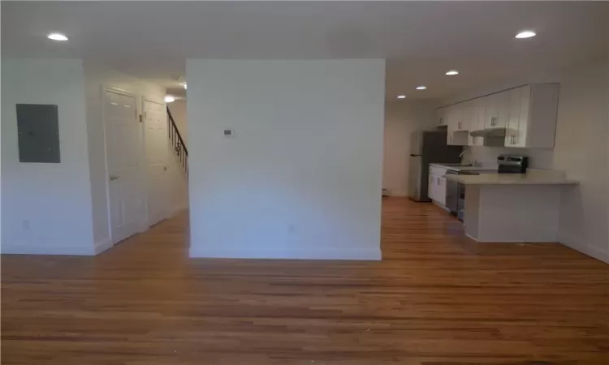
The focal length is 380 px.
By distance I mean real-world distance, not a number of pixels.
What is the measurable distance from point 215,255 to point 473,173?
443 cm

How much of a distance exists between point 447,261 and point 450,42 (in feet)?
7.92

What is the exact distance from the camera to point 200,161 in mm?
4363

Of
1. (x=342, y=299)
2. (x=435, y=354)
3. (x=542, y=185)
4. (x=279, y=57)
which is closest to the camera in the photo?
(x=435, y=354)

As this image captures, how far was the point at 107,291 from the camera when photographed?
354cm

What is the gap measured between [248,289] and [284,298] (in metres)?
0.42

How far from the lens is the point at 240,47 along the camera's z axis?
3.61 metres

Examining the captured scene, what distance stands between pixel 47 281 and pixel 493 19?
4.59 m

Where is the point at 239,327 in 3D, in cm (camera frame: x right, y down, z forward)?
(-50, 110, 289)

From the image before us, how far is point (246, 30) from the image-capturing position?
10.00 ft

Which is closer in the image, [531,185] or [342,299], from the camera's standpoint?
[342,299]

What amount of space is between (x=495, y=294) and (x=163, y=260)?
11.5 feet

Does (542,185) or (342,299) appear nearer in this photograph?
(342,299)

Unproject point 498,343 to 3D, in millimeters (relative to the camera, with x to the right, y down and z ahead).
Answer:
(1353, 1126, 2666)

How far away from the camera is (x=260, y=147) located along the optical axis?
4352 millimetres

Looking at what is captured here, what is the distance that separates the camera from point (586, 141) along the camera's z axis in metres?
4.63

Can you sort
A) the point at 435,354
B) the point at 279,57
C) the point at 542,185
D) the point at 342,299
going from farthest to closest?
the point at 542,185 > the point at 279,57 > the point at 342,299 > the point at 435,354

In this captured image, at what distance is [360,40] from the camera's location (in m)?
3.35

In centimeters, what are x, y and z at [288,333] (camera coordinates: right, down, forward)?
(-12, 111, 280)

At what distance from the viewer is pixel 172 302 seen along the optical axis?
10.9ft

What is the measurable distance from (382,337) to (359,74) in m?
2.71

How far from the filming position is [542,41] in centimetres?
343

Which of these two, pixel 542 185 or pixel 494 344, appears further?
pixel 542 185
